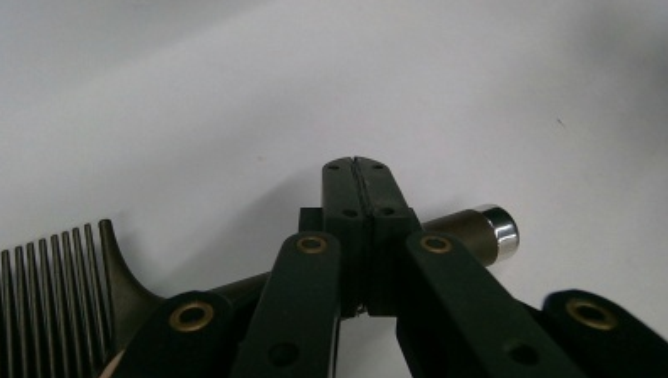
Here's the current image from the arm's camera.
In this photo, of the comb seen at <46, 279> and the spot at <186, 64>, the more distant one is the spot at <186, 64>.
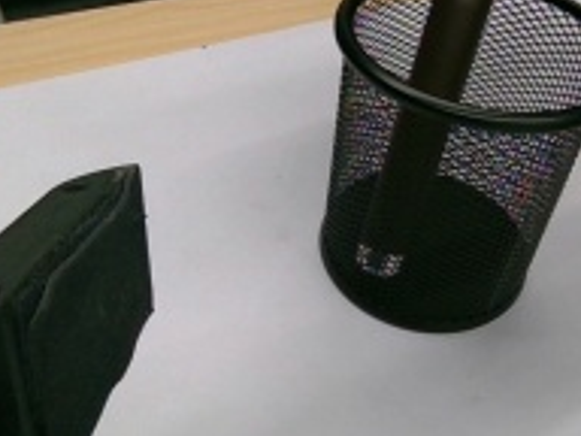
In this photo, of the brown comb seen at <443, 34> and the spot at <428, 392>, the more distant one is the spot at <428, 392>.
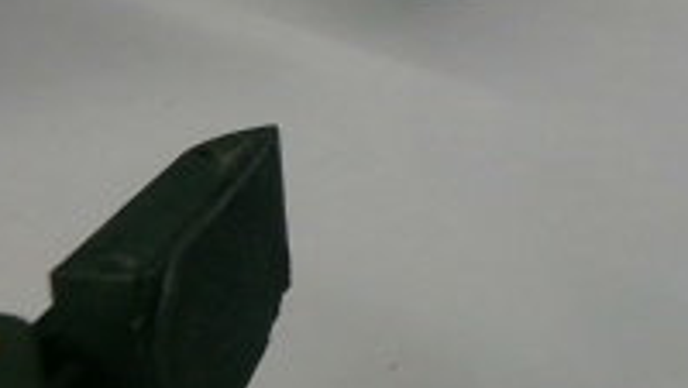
In this photo, of the spot at <603, 272> and the spot at <290, 108>, the more distant one is the spot at <290, 108>.
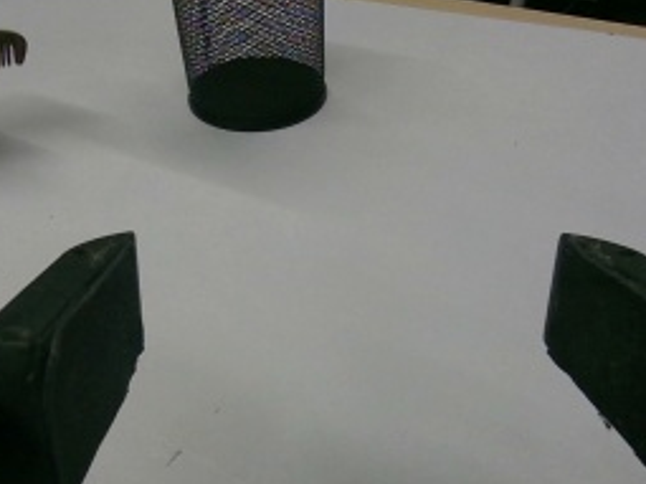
In this photo, of the spot at <621, 183> and the spot at <219, 350>, the more distant one is the spot at <621, 183>.
